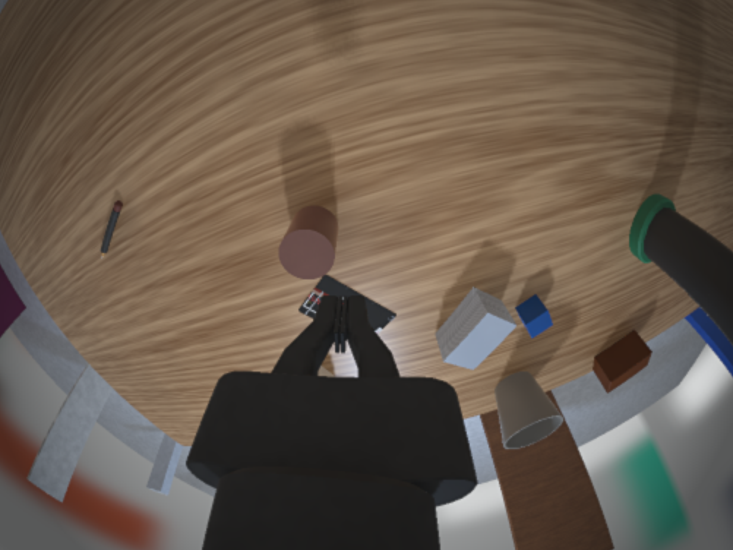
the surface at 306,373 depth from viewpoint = 10.3 centimeters
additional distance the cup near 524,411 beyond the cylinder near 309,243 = 11.3 centimeters
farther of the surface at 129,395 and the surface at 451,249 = The surface at 129,395
